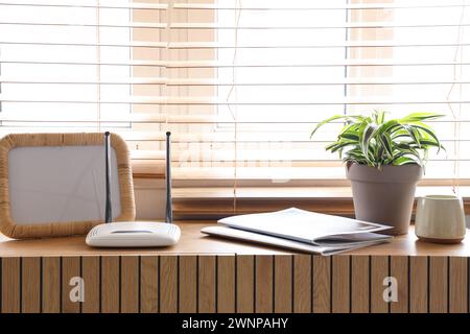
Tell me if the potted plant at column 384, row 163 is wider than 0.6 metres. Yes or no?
No.
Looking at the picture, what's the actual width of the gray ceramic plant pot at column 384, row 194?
15.4 centimetres.
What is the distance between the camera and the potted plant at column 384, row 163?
182.9 centimetres.
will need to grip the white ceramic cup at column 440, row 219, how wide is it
8.9 centimetres.
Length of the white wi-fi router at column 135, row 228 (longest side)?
21.4 centimetres.
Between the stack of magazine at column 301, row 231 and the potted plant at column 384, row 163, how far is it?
23.3 centimetres.
